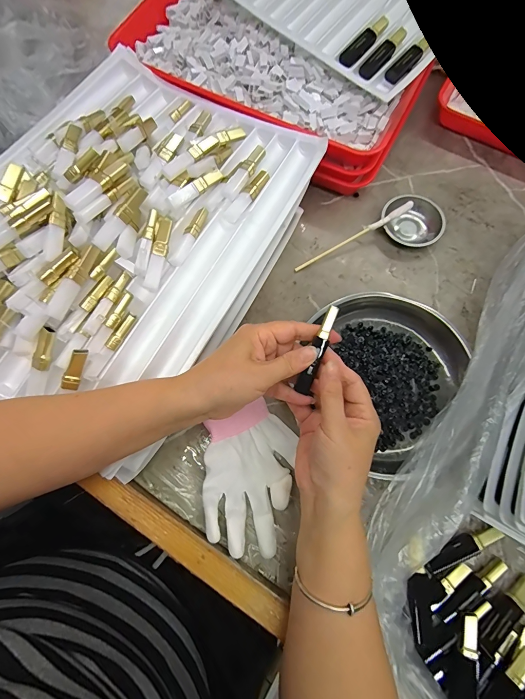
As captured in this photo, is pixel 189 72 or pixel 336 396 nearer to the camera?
pixel 336 396

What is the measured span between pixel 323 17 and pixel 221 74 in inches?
6.07

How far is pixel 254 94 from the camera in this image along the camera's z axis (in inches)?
16.61

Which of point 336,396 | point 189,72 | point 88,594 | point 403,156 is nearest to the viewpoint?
point 336,396

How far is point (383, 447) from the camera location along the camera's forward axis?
36.0 centimetres

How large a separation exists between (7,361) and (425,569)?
0.45 metres

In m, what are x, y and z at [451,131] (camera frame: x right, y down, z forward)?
(0.291, -0.335, 0.500)

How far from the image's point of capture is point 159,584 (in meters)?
0.35

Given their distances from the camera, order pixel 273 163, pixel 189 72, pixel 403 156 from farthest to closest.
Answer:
pixel 403 156
pixel 189 72
pixel 273 163

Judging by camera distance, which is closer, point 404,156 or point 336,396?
point 336,396

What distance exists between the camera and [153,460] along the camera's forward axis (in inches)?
14.25

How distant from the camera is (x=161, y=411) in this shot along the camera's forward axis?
0.26 m

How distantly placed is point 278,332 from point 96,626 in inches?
11.72

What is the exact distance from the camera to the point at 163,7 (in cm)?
47.1

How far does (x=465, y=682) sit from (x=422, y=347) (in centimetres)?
31.0

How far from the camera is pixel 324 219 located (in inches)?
18.03

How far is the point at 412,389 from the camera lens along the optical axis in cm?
38.0

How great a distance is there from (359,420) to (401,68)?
446mm

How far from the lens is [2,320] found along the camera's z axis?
0.964 ft

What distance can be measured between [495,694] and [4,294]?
0.56 m

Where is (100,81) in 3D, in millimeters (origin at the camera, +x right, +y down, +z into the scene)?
(-205, -339, 413)

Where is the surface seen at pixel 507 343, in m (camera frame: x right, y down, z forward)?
(0.234, -0.006, 0.311)

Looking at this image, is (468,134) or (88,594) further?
(468,134)
